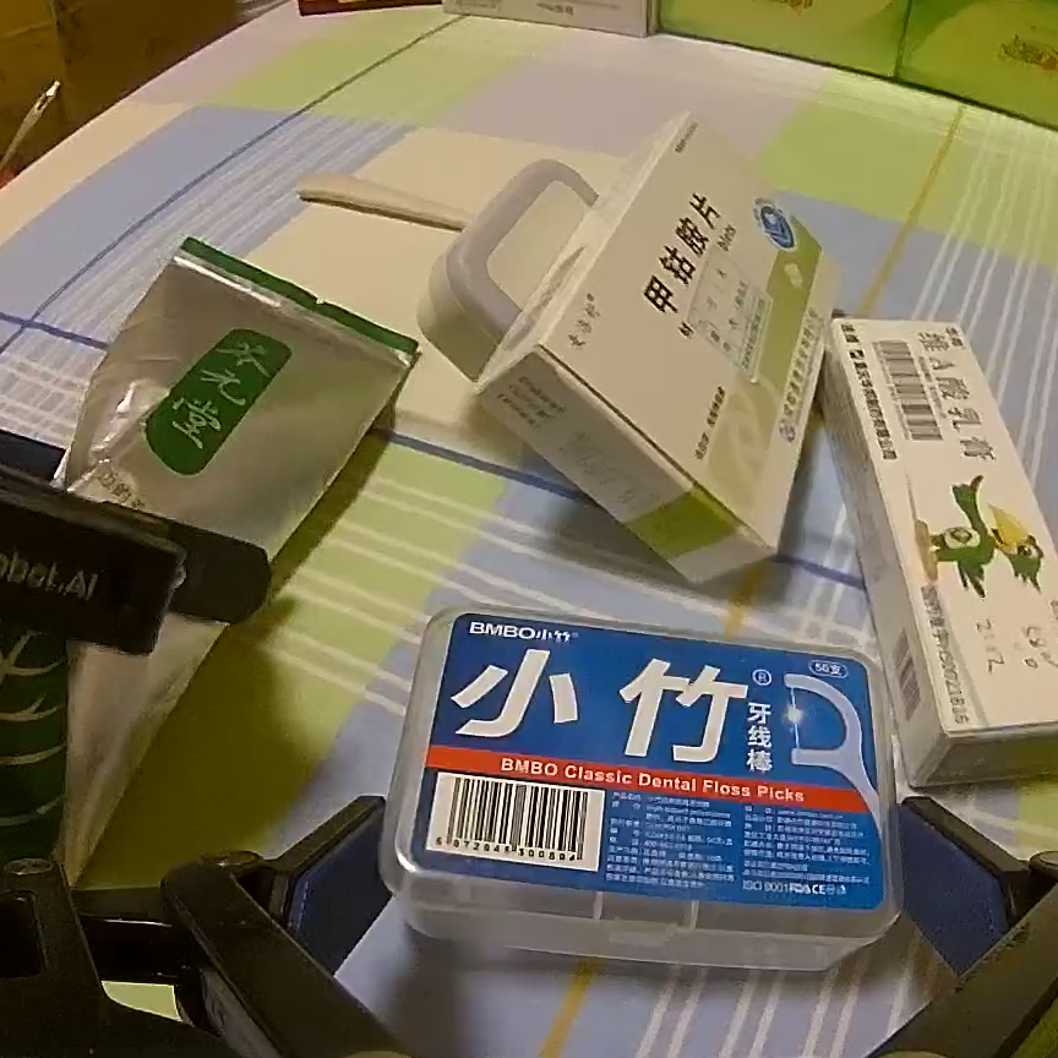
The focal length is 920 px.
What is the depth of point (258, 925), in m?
0.08
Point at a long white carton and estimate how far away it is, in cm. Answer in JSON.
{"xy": [966, 554], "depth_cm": 19.1}
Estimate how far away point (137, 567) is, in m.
0.13
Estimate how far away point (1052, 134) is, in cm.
38.4
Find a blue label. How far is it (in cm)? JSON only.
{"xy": [648, 774], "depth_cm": 13.0}
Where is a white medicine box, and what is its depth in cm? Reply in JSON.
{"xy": [660, 358], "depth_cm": 19.5}
